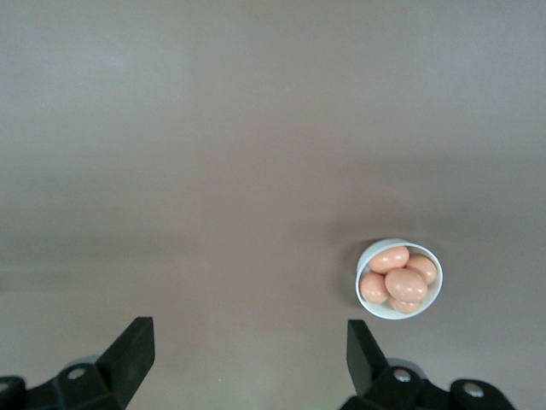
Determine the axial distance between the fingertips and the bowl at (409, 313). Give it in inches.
The gripper's remaining advance to be level with the bowl at (409, 313) is 11.3 inches.
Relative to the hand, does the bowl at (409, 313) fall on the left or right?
To line up with the bowl at (409, 313), the gripper must shift right.
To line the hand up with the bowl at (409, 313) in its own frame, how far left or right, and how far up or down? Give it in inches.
Aligning the claw with the bowl at (409, 313) in the gripper's own frame takes 8.0 inches right and 4.9 inches down.
